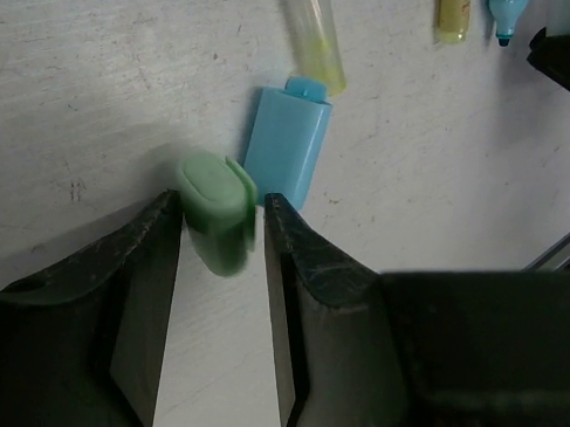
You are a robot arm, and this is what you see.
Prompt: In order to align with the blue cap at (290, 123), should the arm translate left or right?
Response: right

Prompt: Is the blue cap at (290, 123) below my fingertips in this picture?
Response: No

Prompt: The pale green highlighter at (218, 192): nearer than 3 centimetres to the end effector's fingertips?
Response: Yes

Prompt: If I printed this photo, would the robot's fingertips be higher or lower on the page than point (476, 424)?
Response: Higher

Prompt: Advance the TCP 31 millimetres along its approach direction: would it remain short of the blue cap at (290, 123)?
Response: No

